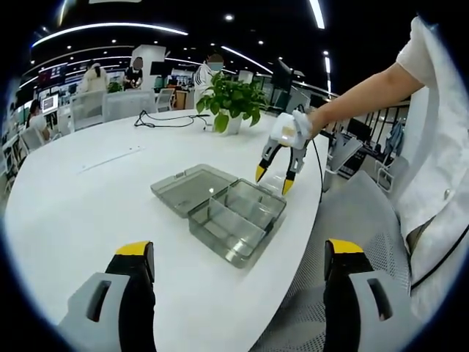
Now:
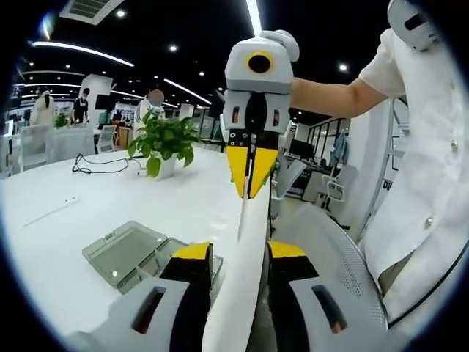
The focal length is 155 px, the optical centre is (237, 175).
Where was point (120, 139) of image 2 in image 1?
[177, 102]
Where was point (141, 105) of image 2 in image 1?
[200, 69]
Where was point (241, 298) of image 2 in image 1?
[293, 242]
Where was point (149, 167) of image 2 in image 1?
[216, 123]
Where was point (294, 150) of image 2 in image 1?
[351, 129]
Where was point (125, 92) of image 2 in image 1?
[180, 59]
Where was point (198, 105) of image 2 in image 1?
[257, 73]
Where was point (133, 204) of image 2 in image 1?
[201, 153]
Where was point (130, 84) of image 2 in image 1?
[185, 51]
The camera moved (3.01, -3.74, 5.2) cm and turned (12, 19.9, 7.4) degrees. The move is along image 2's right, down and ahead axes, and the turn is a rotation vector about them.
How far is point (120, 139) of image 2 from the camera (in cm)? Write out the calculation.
Match in image 1: (177, 102)
Lens distortion: too large to triangulate
Depth ≈ 341.3 cm
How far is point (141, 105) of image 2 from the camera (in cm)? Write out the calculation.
Match in image 1: (200, 69)
Lens distortion: too large to triangulate
Depth ≈ 129.5 cm
